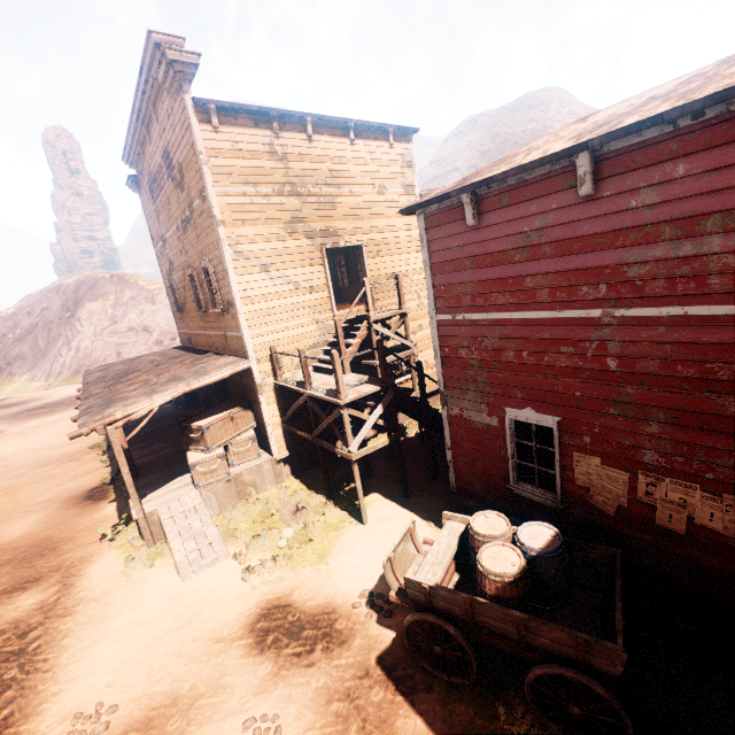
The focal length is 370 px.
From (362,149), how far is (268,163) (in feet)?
12.1

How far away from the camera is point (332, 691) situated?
18.5 ft

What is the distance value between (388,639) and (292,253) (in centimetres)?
1016

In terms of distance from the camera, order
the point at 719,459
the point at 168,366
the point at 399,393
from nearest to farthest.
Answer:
the point at 719,459, the point at 399,393, the point at 168,366

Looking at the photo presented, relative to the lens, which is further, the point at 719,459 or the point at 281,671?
the point at 281,671

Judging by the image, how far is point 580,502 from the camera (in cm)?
602

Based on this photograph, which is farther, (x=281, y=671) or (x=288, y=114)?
(x=288, y=114)

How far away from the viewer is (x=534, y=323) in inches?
228

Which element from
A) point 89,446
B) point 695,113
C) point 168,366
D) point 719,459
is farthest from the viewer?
point 89,446

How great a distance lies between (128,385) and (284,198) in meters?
8.04

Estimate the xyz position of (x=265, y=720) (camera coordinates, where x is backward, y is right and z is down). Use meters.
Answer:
(-5.39, -1.49, 5.18)

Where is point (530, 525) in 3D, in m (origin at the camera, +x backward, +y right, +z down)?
(-5.61, 2.48, 2.41)

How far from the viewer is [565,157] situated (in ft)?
15.3

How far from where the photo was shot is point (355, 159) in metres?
12.7

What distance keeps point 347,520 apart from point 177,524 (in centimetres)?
444

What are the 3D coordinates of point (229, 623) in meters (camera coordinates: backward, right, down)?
(-7.17, -2.70, 4.98)

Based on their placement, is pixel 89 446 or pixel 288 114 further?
pixel 89 446

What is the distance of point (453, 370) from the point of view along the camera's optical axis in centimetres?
742

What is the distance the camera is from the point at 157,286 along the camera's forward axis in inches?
2044

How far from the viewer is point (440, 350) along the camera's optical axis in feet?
24.8

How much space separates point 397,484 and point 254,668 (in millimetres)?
5717

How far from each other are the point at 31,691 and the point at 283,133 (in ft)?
45.8

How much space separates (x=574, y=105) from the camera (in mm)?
74375
